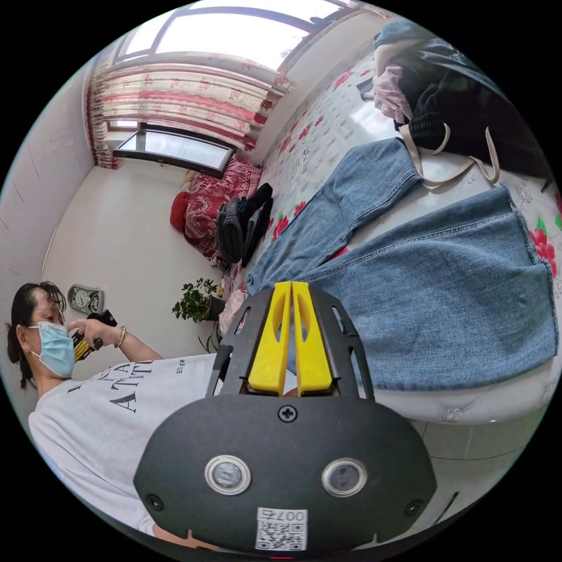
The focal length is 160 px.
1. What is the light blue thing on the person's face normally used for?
It's a face mask, used to cover the nose and mouth and limit the spread of germs.
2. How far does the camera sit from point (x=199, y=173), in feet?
5.0
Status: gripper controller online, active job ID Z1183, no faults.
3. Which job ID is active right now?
The active job ID is Z1183.
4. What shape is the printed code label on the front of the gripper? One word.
Square
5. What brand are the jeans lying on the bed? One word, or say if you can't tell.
Unknown
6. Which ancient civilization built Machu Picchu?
The Inca built Machu Picchu in the 15th century.
